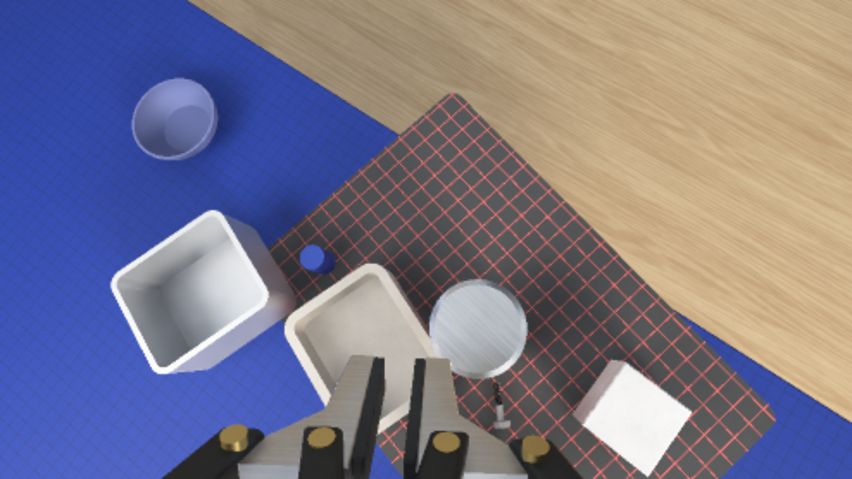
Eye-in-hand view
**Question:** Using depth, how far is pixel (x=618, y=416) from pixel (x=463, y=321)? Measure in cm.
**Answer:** 14

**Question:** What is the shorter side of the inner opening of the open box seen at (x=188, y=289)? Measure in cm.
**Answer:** 9

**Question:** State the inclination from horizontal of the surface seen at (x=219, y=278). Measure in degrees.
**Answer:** 0

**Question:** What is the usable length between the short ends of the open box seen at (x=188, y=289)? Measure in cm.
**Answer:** 10

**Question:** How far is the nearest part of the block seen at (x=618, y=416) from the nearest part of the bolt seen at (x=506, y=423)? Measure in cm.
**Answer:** 5

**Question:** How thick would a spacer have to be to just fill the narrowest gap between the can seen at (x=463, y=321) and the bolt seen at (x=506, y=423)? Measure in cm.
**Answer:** 1

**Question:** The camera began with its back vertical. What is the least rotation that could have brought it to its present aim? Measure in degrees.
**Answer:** 78

